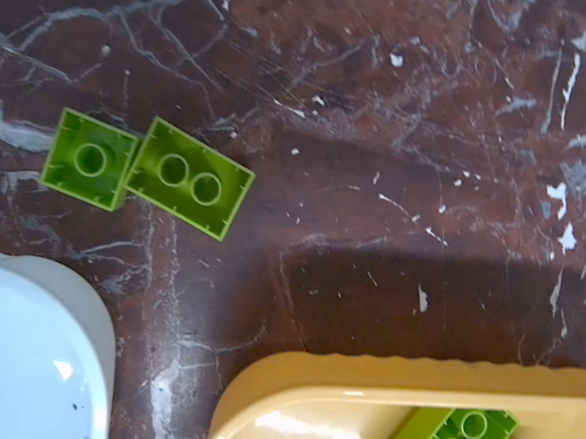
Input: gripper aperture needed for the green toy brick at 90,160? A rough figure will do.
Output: roughly 3 cm
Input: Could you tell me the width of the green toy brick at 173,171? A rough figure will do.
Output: roughly 3 cm
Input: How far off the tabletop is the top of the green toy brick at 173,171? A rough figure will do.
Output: roughly 2 cm
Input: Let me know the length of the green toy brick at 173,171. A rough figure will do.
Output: roughly 5 cm
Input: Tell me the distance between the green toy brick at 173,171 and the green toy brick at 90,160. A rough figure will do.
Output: roughly 4 cm
